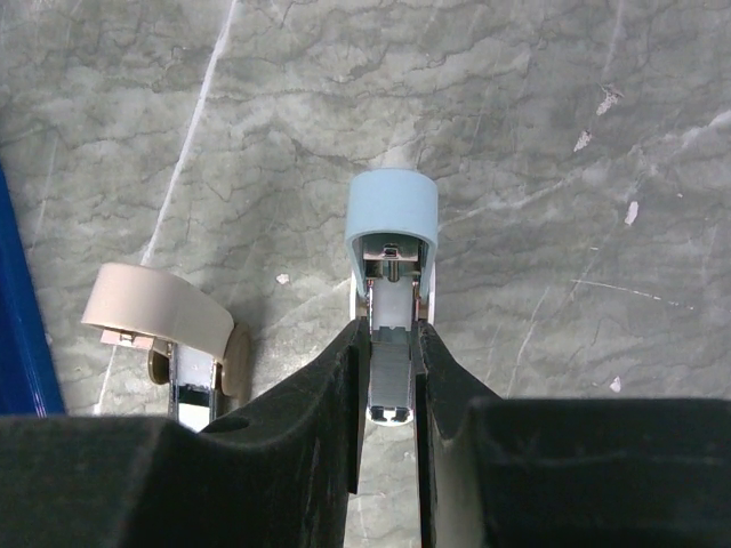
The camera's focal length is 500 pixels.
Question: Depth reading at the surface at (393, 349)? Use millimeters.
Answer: 150 millimeters

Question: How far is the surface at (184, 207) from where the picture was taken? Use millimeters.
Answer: 185 millimeters

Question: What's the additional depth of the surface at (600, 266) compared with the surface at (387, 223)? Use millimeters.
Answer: 70 millimeters

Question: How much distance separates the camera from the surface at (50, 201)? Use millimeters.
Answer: 189 millimeters

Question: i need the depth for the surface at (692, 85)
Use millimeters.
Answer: 159 millimeters

